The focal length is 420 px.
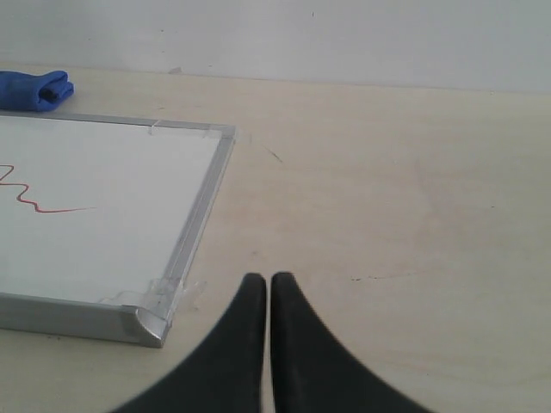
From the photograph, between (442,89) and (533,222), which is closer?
(533,222)

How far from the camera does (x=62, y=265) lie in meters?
0.349

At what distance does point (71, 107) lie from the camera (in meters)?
0.578

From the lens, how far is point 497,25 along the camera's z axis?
22.75 inches

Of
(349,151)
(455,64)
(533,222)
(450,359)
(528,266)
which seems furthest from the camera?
(455,64)

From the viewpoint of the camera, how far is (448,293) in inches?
13.00

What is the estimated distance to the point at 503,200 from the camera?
425 millimetres

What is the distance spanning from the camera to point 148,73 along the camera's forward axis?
2.214 ft

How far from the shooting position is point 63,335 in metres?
0.300

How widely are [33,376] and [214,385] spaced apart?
0.894 feet

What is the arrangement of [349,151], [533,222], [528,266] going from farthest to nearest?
[349,151] > [533,222] > [528,266]

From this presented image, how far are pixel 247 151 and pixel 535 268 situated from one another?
11.94 inches

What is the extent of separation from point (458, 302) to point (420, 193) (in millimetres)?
137

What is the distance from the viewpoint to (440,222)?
39.7cm

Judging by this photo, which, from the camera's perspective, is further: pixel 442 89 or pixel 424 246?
pixel 442 89

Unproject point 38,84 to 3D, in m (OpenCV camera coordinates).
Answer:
(-0.300, -0.133, 0.545)

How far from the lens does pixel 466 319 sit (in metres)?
0.312

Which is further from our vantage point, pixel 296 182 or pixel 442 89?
pixel 442 89

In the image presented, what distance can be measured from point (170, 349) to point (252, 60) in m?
0.471

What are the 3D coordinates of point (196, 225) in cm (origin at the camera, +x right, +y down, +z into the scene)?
(-7.1, 3.4, 38.8)

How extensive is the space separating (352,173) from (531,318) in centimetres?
21.1

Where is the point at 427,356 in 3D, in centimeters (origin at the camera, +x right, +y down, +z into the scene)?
(10.3, 11.3, 28.7)

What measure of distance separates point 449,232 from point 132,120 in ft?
1.309
